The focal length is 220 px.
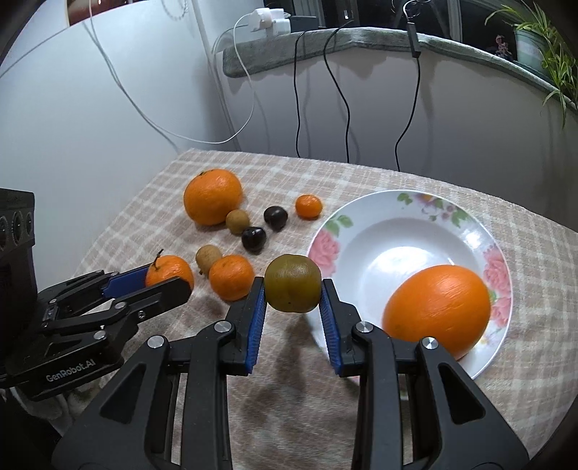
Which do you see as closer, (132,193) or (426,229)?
(426,229)

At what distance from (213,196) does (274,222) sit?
0.234ft

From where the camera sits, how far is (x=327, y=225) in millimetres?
185

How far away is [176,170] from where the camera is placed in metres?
0.38

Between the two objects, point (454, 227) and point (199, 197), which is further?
point (199, 197)

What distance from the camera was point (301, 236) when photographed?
22.4 centimetres

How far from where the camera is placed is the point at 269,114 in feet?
1.60

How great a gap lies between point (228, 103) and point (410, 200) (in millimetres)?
514

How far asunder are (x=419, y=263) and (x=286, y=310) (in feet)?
0.43

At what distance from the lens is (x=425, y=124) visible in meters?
0.34

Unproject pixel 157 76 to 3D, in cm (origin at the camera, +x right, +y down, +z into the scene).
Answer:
(-27.2, -31.1, 31.4)

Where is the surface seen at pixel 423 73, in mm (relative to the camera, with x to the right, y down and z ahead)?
(233, -272, 268)

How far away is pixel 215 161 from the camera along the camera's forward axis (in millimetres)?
366

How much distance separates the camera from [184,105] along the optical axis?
404mm

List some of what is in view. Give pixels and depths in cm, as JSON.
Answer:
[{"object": "flowered plate", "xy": [416, 203], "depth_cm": 18.8}, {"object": "greenish-brown fruit", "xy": [293, 282], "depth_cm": 10.6}]

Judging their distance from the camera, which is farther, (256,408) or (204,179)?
(204,179)

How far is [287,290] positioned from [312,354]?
0.07 metres

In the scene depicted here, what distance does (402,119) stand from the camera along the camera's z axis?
1.173 feet
